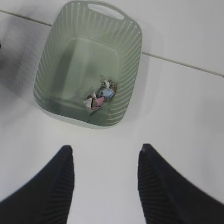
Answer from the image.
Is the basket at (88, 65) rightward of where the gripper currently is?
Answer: nope
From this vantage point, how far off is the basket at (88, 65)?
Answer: about 18.4 in
